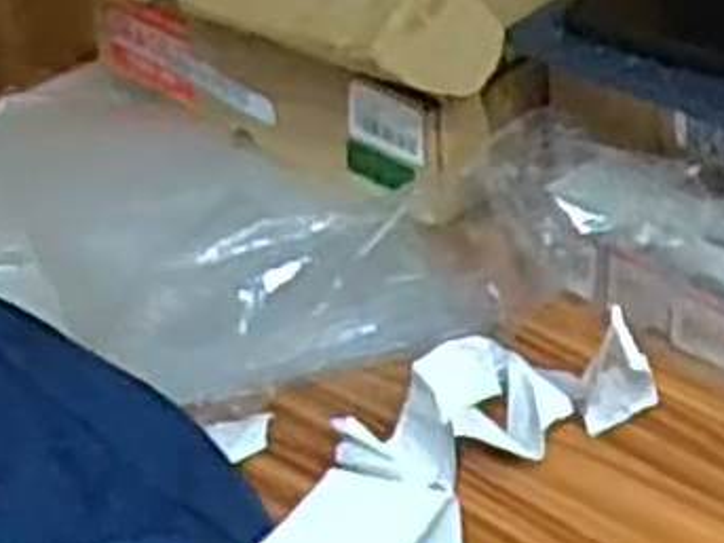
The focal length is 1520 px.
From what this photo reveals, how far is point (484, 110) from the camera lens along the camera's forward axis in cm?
76.7

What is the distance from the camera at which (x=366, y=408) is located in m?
0.687

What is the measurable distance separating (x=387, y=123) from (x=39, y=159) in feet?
0.660

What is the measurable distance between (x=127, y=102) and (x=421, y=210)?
22.4 cm

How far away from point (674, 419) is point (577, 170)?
0.128 meters

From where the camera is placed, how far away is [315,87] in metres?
0.822

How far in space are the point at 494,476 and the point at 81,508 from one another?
0.558ft

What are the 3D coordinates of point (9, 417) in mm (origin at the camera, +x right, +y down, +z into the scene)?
(-127, 53, 571)

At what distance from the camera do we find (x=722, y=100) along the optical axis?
0.670 meters

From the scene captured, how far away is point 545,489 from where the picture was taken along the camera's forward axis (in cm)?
62.0

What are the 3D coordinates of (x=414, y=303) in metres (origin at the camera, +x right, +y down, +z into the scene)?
(0.025, 0.015, 0.726)

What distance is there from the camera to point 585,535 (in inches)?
23.66

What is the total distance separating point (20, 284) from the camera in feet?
2.418

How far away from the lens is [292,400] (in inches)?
26.86

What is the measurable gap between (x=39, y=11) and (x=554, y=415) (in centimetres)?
76.7

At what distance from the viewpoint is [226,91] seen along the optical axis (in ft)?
2.817

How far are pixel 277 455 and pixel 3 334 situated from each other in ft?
0.408

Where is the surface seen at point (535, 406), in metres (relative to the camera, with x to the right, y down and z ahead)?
(0.073, 0.057, 0.637)
